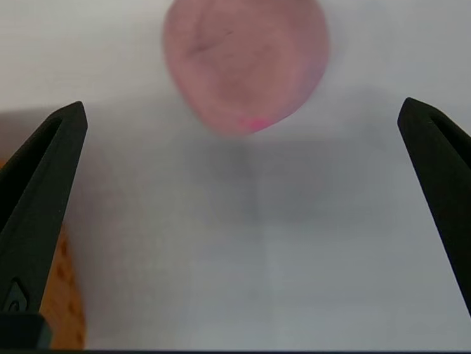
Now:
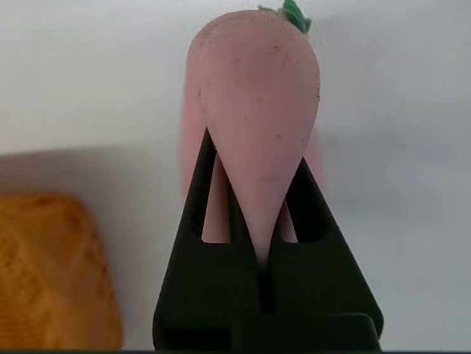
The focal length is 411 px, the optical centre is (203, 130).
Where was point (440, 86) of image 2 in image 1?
[418, 49]
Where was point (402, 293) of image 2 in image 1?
[376, 272]
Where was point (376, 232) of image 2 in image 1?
[350, 208]
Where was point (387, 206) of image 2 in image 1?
[362, 180]
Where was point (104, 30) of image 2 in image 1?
out of view
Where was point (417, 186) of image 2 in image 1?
[393, 157]
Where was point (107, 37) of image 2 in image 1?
out of view
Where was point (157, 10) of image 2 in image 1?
out of view
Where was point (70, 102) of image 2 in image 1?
[10, 66]
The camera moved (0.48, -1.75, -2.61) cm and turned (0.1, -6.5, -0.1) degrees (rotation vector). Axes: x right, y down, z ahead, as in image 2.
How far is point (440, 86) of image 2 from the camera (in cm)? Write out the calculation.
In image 1: (418, 49)
Lens distortion: small
Corrected for the turn = (418, 49) rotated by (-0.1, 6.5, 0.1) degrees = (481, 45)
Disparity in x = 481 - 440 = 41 px
Pixels from centre = 481 - 203 = 278 px
Depth = (focal length * move right - pixels from centre * move ahead) / disparity = (411 * 0.48 - 278 * (-2.61)) / 41 = (197.28 - (-725.58)) / 41 = 922.86 / 41 = 22.5 cm
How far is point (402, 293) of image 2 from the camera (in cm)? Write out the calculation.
In image 1: (376, 272)
Lens distortion: small
Corrected for the turn = (376, 272) rotated by (-0.1, 6.5, 0.1) degrees = (434, 281)
Disparity in x = 434 - 402 = 32 px
Pixels from centre = 434 - 203 = 231 px
Depth = (focal length * move right - pixels from centre * move ahead) / disparity = (411 * 0.48 - 231 * (-2.61)) / 32 = (197.28 - (-602.91)) / 32 = 800.19 / 32 = 25.0 cm
